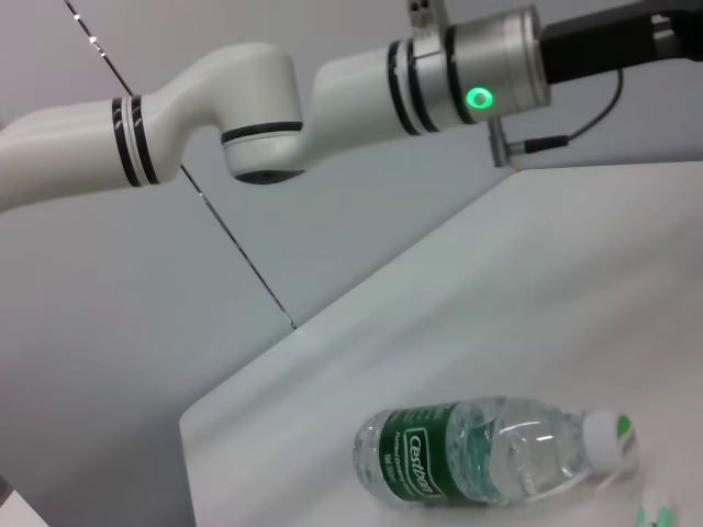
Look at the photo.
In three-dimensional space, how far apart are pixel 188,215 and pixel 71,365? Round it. 0.23 m
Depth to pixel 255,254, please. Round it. 0.90 m
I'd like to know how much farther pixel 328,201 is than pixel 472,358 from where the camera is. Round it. 0.34 m
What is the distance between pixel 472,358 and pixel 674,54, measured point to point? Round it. 0.30 m
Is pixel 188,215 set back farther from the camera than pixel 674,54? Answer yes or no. yes
